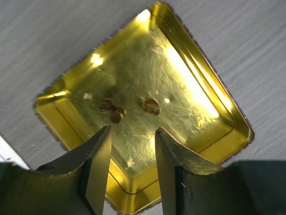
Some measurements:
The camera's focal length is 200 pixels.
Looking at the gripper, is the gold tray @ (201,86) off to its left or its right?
Right.
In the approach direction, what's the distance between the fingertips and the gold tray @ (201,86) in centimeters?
9.3 centimeters.
